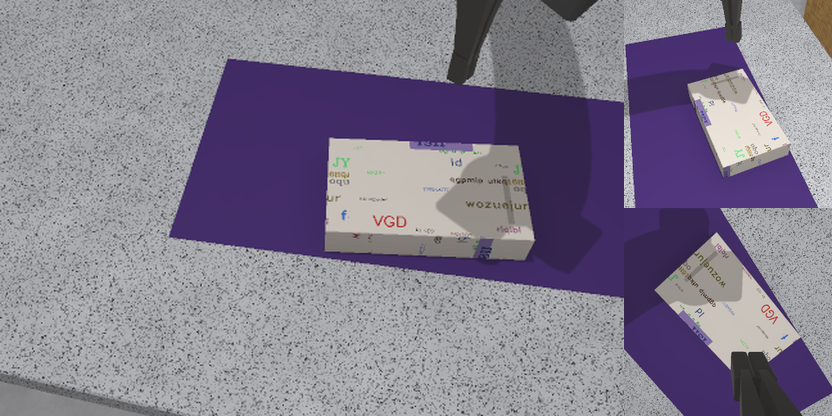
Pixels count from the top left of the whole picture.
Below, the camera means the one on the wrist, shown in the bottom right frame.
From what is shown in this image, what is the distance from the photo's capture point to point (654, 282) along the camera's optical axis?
27.7cm

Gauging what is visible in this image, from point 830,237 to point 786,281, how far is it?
3.73 inches

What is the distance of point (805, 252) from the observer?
0.283m

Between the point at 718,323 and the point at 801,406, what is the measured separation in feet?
0.810

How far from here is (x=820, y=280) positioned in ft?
0.968

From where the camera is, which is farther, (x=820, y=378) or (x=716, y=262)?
(x=820, y=378)

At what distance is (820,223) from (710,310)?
0.715ft

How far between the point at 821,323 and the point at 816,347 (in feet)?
0.151

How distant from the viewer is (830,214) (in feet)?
0.897

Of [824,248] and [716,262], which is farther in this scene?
[824,248]

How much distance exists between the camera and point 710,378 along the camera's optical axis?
0.322 m

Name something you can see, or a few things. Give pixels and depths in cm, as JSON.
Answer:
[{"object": "box", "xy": [726, 304], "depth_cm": 25.5}]

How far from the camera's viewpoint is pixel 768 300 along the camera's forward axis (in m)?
0.258

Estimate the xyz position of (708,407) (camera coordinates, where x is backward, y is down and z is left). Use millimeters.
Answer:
(-335, 187, 38)

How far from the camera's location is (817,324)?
31.2 cm

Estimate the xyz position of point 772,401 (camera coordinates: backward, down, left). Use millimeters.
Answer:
(-65, 33, -16)

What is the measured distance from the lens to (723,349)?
27.0cm
